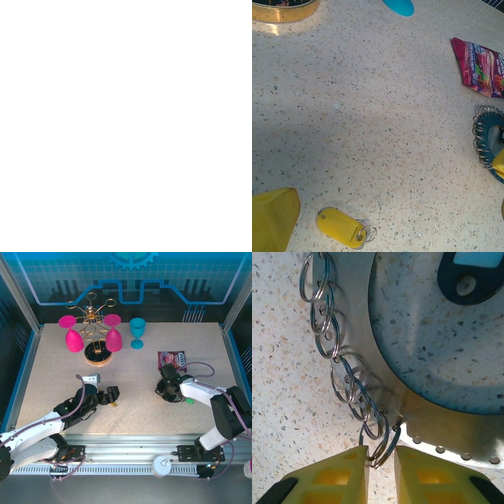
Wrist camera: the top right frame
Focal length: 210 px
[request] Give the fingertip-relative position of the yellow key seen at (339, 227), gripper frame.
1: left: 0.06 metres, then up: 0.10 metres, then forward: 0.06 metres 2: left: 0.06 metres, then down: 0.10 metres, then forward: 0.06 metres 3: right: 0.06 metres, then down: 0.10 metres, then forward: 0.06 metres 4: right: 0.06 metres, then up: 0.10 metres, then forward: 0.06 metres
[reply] 2: left: 0.06 metres, then down: 0.10 metres, then forward: 0.06 metres
